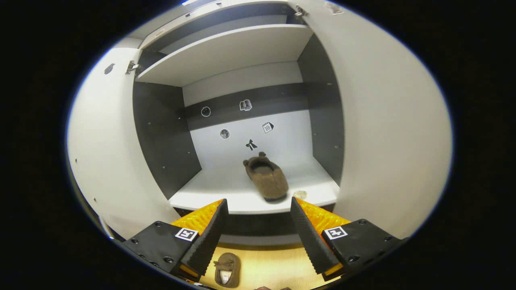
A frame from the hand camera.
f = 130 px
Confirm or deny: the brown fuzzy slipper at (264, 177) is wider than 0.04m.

Yes

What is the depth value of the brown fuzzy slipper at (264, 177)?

25.2cm from the camera.

